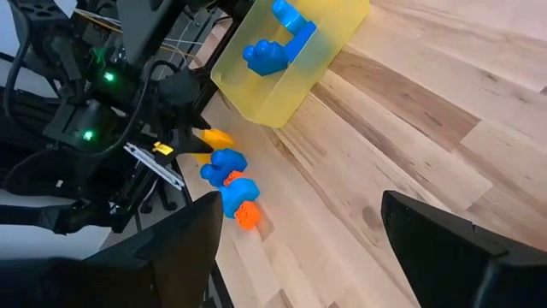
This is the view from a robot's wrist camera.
Q: would 30 inches of forward travel leave the gripper short of the blue block at (228, 161)
A: No
Q: Tell me whether the blue block at (228, 161) is left or right of the end effector.
A: Left
